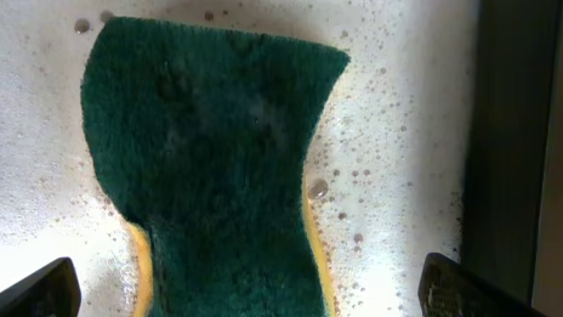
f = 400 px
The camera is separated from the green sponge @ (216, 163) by 9.8 centimeters.
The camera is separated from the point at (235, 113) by 9.7 centimeters.
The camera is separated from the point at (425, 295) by 9.8 centimeters.
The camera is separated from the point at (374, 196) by 13.6 centimeters.
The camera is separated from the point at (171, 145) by 9.5 centimeters.
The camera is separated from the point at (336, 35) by 12.8 centimeters.
